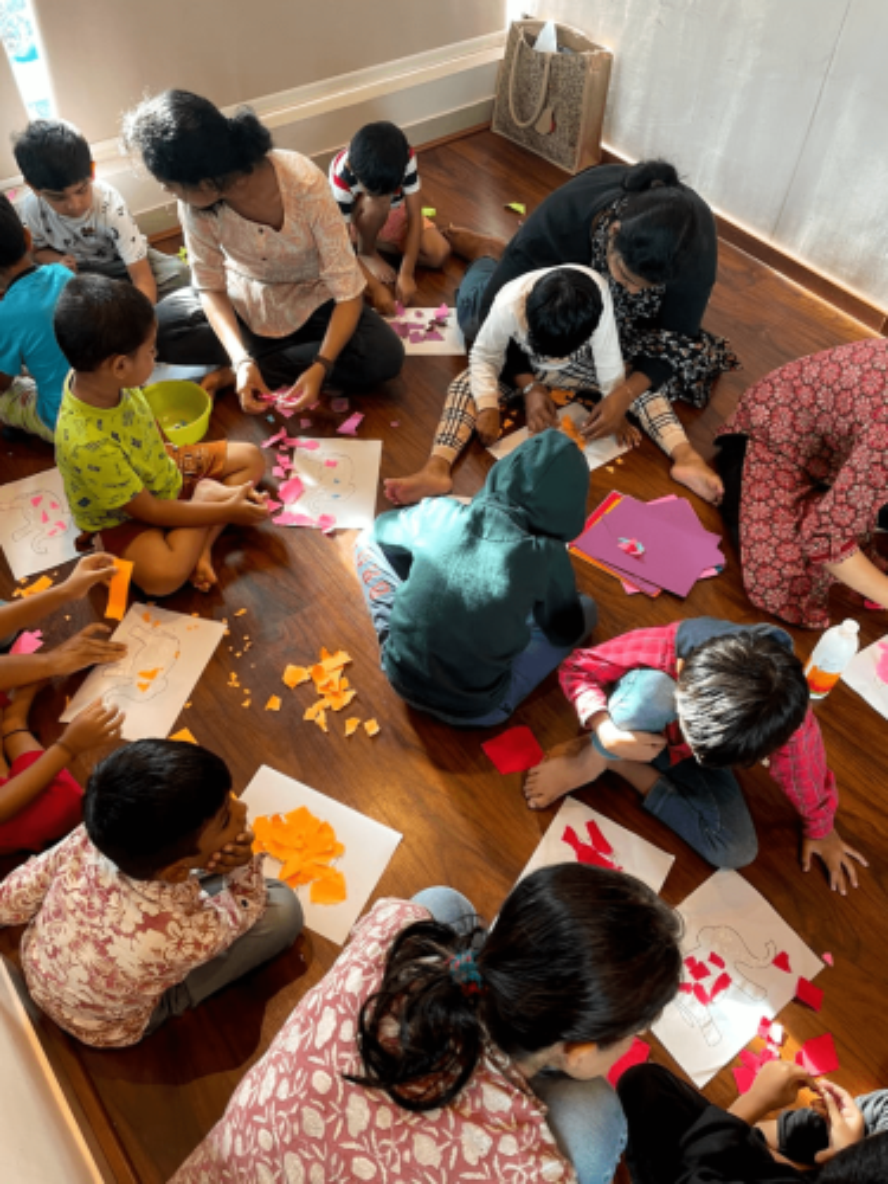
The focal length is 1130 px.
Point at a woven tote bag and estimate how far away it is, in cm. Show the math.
Pixel: (552, 95)
Edges: (536, 22), (571, 171)
Size in pixels = sqrt((571 - 536)^2 + (171 - 22)^2) = 153 px
True size ≈ 39.3 cm
Depth = focal length * true size / size in pixels = 1130 * 39.3 / 153 = 290.3 cm
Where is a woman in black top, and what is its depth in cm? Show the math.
Pixel: (645, 309)
Edges: (406, 503), (685, 185)
Size in pixels = sqrt((685 - 406)^2 + (503 - 185)^2) = 423 px
True size ≈ 81.4 cm
Depth = focal length * true size / size in pixels = 1130 * 81.4 / 423 = 217.5 cm
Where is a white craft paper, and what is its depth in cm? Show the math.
Pixel: (747, 967)
Edges: (699, 1085), (754, 889)
Size in pixels = sqrt((754 - 699)^2 + (1085 - 889)^2) = 204 px
True size ≈ 29.9 cm
Depth = focal length * true size / size in pixels = 1130 * 29.9 / 204 = 165.6 cm
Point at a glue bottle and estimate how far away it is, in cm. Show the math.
Pixel: (832, 657)
Edges: (811, 695), (853, 621)
Size in pixels = sqrt((853 - 811)^2 + (695 - 621)^2) = 85 px
True size ≈ 14.1 cm
Depth = focal length * true size / size in pixels = 1130 * 14.1 / 85 = 187.4 cm
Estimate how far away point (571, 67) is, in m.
2.804
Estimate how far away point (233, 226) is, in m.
2.096
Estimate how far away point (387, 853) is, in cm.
174.3
